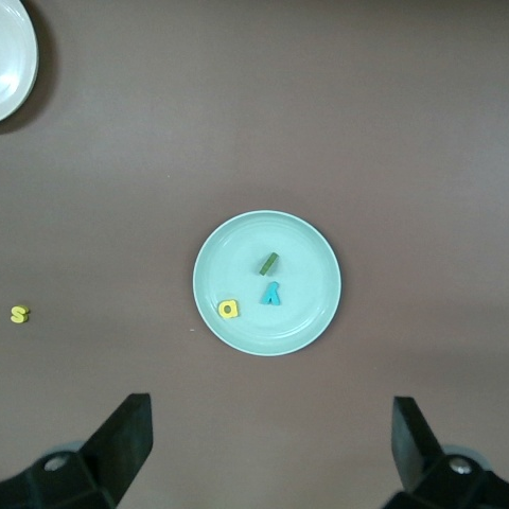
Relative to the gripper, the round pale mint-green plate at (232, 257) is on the left.
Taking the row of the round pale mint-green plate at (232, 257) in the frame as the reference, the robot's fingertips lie below it.
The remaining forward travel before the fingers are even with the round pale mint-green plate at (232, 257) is 15.9 inches.
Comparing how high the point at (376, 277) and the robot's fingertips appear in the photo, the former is higher.
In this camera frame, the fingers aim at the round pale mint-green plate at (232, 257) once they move up.
